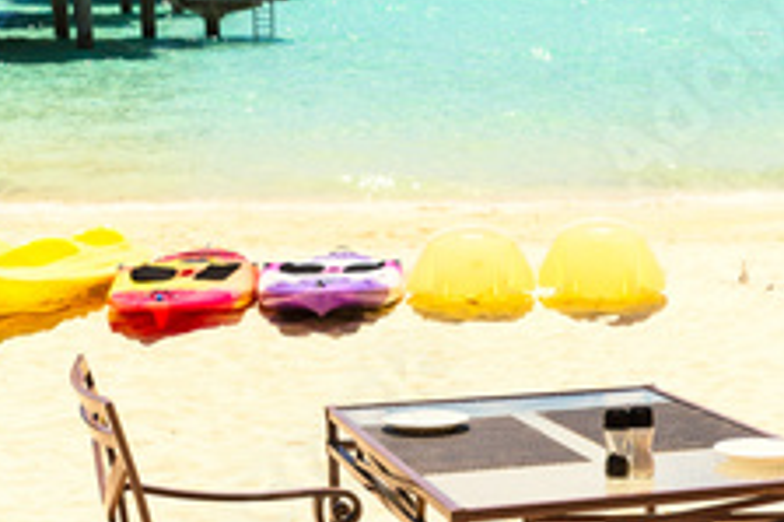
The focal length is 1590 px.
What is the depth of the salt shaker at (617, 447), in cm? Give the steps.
Opposite edges: (617, 406), (617, 479)
Real span: about 13.1 cm
Span in the image = 479 - 406 = 73 px
Distance from the camera = focal length * real span / span in the image = 1590 * 13.1 / 73 = 285.3 cm
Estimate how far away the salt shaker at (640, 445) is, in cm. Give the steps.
Opposite edges: (642, 404), (642, 477)
Real span: about 13.1 cm
Span in the image = 477 - 404 = 73 px
Distance from the camera = focal length * real span / span in the image = 1590 * 13.1 / 73 = 285.3 cm
